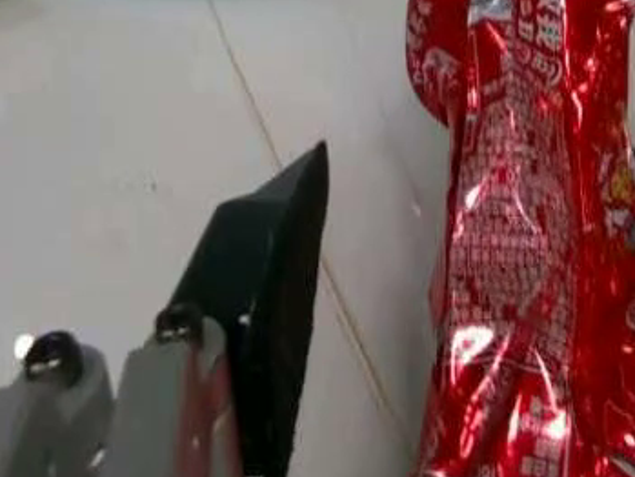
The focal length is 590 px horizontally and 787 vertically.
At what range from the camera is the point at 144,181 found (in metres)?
0.178

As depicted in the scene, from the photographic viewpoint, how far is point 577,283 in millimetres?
99

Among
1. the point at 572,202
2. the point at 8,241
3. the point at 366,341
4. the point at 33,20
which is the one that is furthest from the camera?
the point at 33,20

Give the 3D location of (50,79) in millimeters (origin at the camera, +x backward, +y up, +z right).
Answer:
(-206, 39, -85)

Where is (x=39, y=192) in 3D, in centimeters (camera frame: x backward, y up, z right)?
(-18.2, 1.0, -7.8)

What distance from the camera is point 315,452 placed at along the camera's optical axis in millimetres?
133

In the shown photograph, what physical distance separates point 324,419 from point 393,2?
0.114 m

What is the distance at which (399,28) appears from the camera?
0.635ft

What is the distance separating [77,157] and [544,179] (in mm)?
139

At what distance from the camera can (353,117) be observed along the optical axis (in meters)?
0.177

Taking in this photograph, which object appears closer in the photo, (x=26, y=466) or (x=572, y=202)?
(x=26, y=466)

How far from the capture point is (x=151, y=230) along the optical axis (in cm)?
16.9

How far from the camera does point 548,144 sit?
0.108 metres

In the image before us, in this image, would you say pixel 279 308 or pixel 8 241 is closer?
pixel 279 308

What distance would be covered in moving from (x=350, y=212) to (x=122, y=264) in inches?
2.37

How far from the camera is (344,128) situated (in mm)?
176
